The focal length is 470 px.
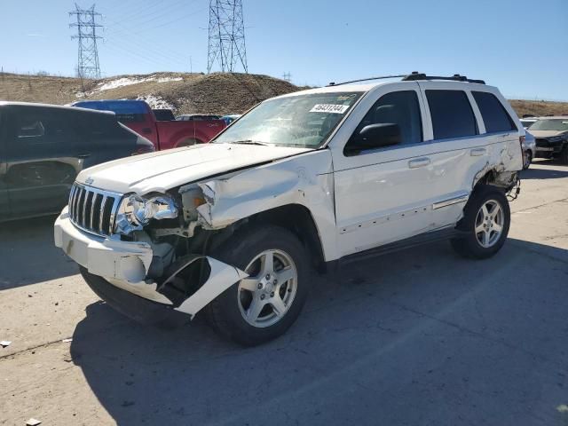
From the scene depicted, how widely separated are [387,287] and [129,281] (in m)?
2.68

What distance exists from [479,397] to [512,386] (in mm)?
281

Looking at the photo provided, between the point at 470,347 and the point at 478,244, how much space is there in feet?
6.81

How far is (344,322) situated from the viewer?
3947 mm

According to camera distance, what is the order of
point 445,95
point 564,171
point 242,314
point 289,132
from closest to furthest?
1. point 242,314
2. point 289,132
3. point 445,95
4. point 564,171

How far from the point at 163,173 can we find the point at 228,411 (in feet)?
5.31

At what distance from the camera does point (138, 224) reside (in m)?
3.10

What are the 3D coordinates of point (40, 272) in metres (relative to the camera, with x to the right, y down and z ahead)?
(-2.62, 0.63, 5.08)

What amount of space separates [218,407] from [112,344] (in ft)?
3.91

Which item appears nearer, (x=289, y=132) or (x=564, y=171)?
(x=289, y=132)

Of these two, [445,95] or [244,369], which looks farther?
[445,95]

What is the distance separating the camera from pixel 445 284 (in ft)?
15.7

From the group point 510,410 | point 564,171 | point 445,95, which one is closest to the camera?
point 510,410

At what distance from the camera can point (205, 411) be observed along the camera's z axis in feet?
9.14

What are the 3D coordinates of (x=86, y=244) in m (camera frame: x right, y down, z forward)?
(-1.35, 0.22, 3.24)

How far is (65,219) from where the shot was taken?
387 centimetres

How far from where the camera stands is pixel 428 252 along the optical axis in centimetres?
585

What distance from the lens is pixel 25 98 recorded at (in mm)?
44656

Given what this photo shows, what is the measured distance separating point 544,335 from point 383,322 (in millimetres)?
1239

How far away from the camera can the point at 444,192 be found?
4.83 m

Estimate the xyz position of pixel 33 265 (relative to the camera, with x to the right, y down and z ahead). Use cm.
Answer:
(-279, 59, 525)

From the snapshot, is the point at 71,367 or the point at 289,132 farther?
the point at 289,132

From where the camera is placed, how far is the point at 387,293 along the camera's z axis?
4578 millimetres
